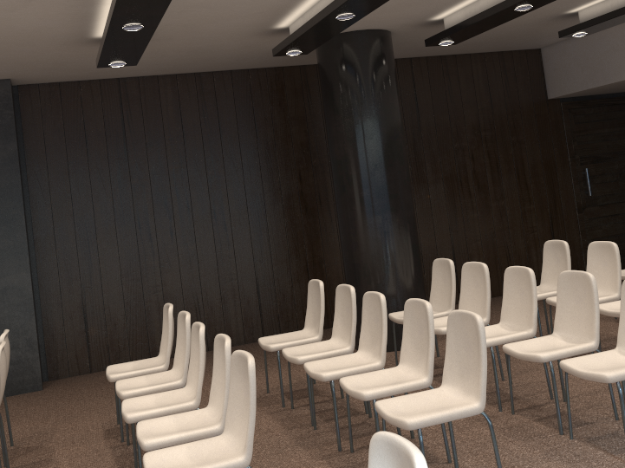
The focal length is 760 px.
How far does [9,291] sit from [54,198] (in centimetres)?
110

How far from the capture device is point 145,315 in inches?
333

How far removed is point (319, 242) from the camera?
29.9 feet

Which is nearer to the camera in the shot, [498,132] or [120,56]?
[120,56]

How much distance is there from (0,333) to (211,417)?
4115 mm

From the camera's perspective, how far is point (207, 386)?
7040mm

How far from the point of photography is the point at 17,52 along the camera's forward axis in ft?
21.2

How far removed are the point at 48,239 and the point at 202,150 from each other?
193 cm

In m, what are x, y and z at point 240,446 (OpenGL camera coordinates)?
(-0.34, -1.00, -3.74)

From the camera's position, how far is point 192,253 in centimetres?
861

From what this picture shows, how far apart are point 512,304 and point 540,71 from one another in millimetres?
5334

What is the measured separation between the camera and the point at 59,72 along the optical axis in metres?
7.56

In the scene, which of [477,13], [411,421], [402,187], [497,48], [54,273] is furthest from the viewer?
[497,48]

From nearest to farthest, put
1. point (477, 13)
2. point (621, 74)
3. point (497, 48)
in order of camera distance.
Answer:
point (477, 13) → point (621, 74) → point (497, 48)

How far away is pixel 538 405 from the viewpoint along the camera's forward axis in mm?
5365

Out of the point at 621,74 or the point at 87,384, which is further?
the point at 621,74

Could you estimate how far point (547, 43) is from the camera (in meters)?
9.75

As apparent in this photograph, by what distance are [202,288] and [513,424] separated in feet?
14.6

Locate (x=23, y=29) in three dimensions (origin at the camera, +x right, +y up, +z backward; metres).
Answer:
(-2.23, 1.58, -5.69)

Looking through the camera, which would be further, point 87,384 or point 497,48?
point 497,48

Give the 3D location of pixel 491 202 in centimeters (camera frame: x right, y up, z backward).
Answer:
(231, 41, -986)

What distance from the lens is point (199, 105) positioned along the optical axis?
860 cm

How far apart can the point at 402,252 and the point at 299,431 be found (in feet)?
8.44
